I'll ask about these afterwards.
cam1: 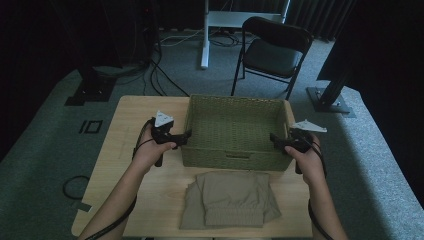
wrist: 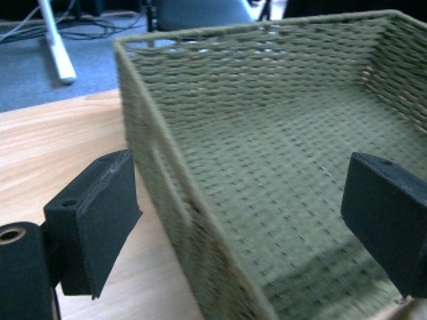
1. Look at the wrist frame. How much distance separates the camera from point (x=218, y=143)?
34.0 cm
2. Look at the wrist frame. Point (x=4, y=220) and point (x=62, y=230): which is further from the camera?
point (x=4, y=220)
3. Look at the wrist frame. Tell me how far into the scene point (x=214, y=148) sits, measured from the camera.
33.3 cm
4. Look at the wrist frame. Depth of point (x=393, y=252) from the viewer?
7.8 cm
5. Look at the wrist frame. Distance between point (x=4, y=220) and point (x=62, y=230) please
24.0 cm
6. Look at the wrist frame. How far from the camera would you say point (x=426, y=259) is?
6.8 cm
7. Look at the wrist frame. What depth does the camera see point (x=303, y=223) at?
27.8 cm
